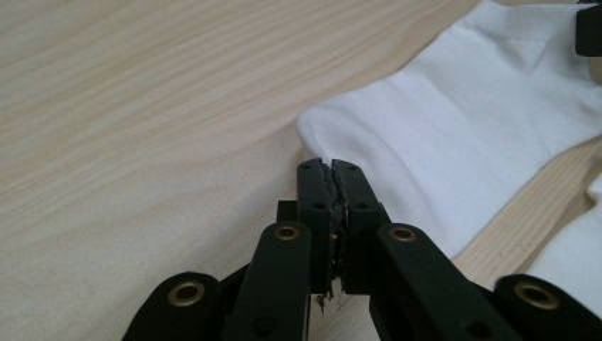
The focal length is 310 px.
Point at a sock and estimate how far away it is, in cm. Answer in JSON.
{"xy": [450, 131], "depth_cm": 14.6}
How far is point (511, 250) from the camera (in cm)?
12.7
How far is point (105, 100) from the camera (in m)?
0.14
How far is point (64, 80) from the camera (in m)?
0.14
